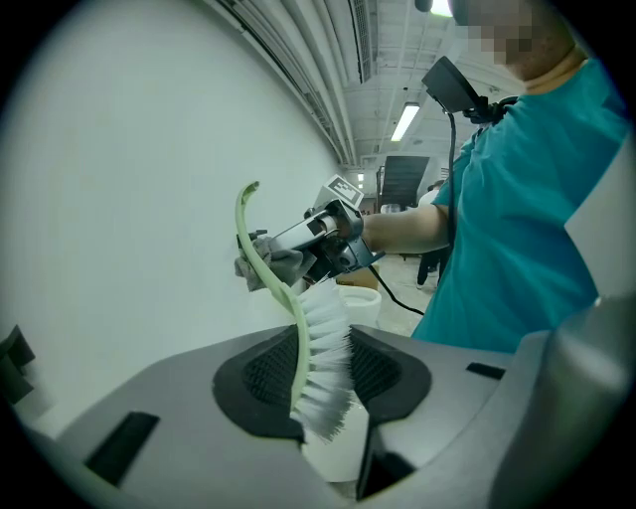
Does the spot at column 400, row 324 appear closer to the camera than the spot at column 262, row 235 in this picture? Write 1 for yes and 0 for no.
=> 0
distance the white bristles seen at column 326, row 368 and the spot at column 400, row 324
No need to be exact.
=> A string stretched from the white bristles seen at column 326, row 368 to the spot at column 400, row 324 would measure 6 feet.
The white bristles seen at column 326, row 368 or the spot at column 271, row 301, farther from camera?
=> Comparing the white bristles seen at column 326, row 368 with the spot at column 271, row 301, the object at greater depth is the spot at column 271, row 301.
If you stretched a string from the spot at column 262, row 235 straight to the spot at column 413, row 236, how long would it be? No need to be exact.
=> The spot at column 262, row 235 and the spot at column 413, row 236 are 3 feet apart.
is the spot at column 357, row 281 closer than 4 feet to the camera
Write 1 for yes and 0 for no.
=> 0
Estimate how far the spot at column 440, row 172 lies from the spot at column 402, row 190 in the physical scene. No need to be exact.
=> The distance separating the spot at column 402, row 190 and the spot at column 440, row 172 is roughly 4 feet.
